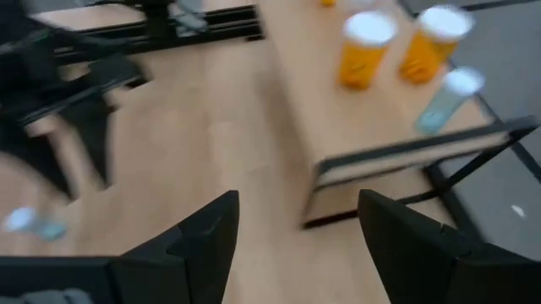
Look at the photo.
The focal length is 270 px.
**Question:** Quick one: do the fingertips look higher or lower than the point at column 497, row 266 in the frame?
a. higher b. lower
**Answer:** a. higher

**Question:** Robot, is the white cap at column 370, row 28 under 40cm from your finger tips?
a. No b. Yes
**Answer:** b. Yes

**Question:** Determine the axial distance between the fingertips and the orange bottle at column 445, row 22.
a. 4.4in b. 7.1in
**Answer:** b. 7.1in

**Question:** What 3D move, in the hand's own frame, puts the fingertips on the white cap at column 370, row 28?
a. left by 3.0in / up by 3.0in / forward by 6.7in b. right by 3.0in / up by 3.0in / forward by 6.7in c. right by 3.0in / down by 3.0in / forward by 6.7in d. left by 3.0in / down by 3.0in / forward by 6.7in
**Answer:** b. right by 3.0in / up by 3.0in / forward by 6.7in

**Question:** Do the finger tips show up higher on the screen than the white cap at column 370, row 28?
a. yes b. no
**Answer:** b. no

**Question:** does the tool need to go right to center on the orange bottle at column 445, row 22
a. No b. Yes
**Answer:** b. Yes

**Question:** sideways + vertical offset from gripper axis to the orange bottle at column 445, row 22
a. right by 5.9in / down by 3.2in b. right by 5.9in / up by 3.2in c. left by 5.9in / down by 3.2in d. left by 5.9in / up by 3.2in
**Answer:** b. right by 5.9in / up by 3.2in

